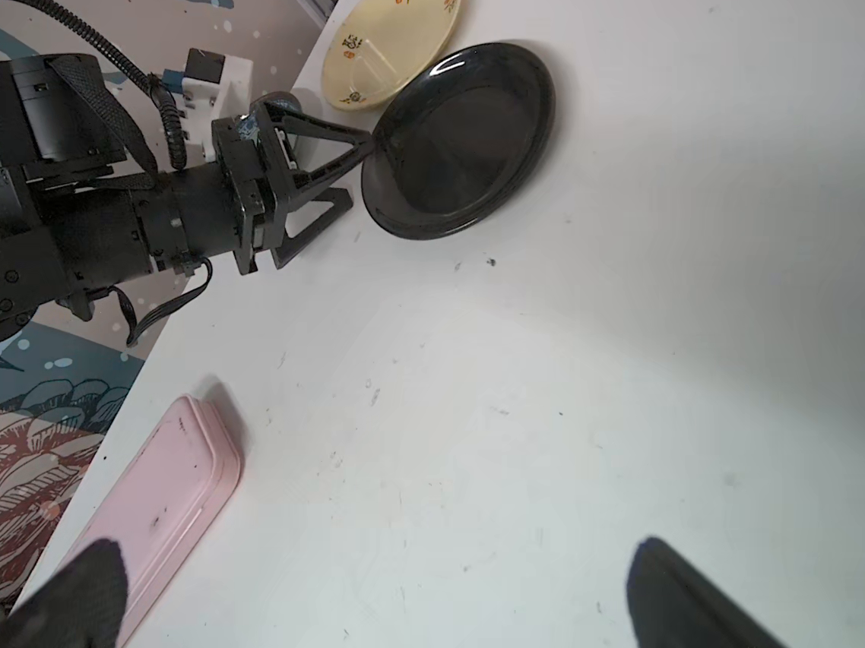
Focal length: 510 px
### Determine whether the gripper is lined up with the black plate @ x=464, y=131 to a tolerance of 0.038 metres.
no

### I need to know whether the pink tray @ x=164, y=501 is less than 0.6 metres from the hand's fingertips.
yes

### Along the approach vector, what's the offset from the TCP to the black plate, in metres? Number only.
0.312

